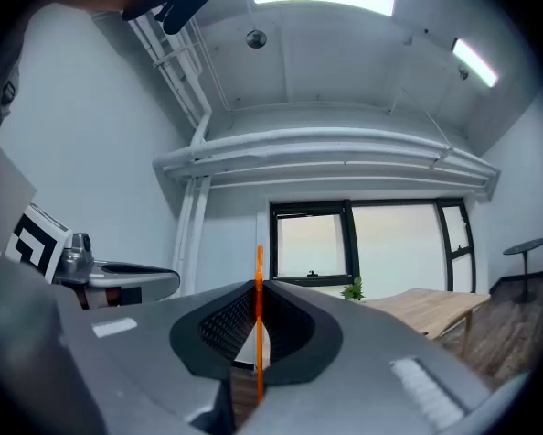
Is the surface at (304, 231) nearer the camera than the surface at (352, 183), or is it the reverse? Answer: the surface at (352, 183)
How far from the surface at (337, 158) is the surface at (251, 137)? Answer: 76 cm
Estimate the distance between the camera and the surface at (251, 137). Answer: 96 cm
